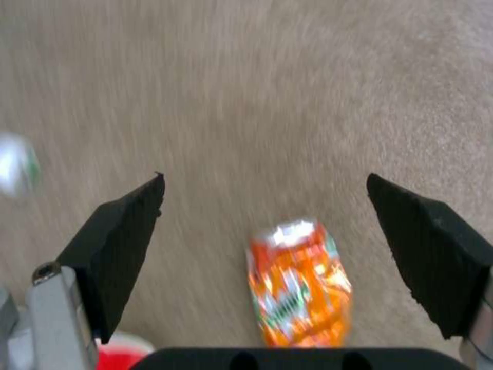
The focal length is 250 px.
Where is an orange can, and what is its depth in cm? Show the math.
Pixel: (298, 285)
Edge pixels: (252, 298), (347, 277)
Size in pixels = sqrt((347 - 252)^2 + (298 - 277)^2) = 97 px
Physical size ≈ 9.2 cm
Distance from the camera = focal length * physical size / size in pixels = 250 * 9.2 / 97 = 23.7 cm
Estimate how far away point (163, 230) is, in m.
0.224
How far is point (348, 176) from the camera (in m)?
0.265
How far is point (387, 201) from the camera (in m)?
0.106
